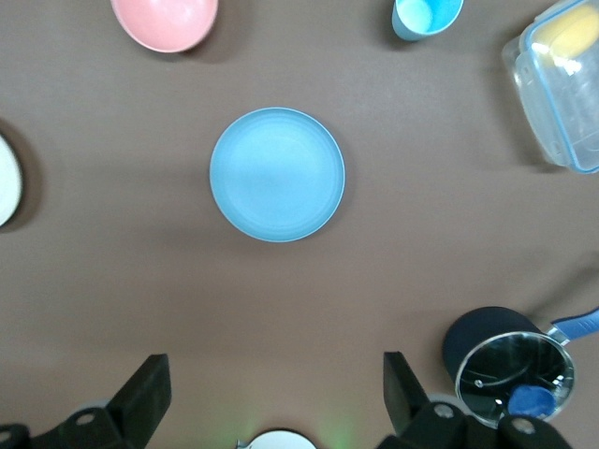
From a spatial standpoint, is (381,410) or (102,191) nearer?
(102,191)

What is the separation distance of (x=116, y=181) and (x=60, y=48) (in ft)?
0.671

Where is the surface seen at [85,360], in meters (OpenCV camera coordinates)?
(-0.398, 0.248, 0.660)

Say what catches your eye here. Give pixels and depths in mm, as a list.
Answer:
- black pot [501,364]: 540 mm

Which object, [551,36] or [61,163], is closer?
[551,36]

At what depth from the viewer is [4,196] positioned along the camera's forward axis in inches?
22.28

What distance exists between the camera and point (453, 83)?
1.659ft

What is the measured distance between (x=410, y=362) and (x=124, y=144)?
589 mm

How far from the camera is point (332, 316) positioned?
608 millimetres

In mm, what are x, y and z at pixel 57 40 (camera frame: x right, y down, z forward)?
(-355, -270, 522)

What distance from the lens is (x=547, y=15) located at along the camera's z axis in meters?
0.422

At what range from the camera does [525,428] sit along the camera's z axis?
93 millimetres

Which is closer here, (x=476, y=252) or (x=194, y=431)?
(x=476, y=252)

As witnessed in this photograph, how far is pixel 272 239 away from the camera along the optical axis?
56.1cm

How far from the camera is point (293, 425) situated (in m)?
0.669

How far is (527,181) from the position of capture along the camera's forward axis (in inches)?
20.98

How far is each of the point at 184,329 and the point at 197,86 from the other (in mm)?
403
